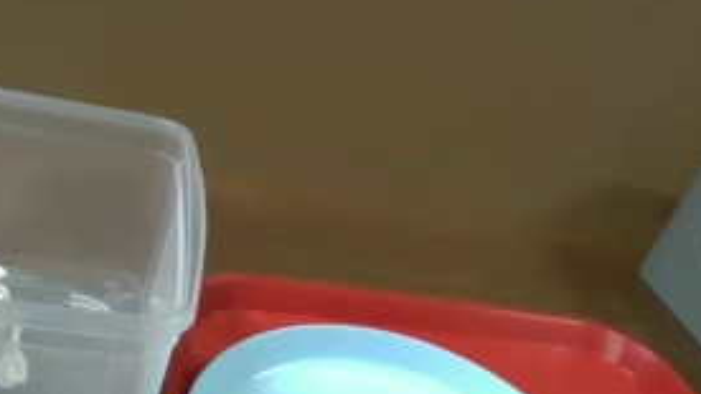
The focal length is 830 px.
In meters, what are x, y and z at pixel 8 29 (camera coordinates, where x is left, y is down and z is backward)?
(0.227, -0.111, -0.541)

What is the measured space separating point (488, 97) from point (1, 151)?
1.200 feet

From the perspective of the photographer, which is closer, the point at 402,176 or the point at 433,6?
the point at 433,6

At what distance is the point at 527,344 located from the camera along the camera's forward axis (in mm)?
506

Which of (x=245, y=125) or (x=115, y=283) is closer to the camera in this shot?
(x=115, y=283)

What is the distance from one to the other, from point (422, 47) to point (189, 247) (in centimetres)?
35.2

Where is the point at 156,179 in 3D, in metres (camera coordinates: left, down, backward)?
(0.097, -0.009, -0.406)

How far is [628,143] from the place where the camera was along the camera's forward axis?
671 mm

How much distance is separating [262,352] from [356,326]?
57 millimetres

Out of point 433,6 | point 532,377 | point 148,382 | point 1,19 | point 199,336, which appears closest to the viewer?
point 148,382

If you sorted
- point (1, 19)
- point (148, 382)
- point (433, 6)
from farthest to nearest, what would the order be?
point (433, 6)
point (1, 19)
point (148, 382)

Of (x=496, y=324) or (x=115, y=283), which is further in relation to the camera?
(x=496, y=324)

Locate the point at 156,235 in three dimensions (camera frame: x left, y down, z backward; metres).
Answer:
(0.100, 0.020, -0.417)

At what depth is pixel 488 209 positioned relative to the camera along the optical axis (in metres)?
0.675

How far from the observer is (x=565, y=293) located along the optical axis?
0.597 metres

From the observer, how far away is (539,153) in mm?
661

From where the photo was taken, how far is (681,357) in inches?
21.76

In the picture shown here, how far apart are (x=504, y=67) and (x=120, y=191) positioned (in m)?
0.322

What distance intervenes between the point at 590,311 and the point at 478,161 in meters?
0.144

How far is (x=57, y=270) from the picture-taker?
0.428 metres

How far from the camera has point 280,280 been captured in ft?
1.533

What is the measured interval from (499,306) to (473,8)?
0.208 meters

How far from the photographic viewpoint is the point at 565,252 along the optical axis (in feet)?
2.166
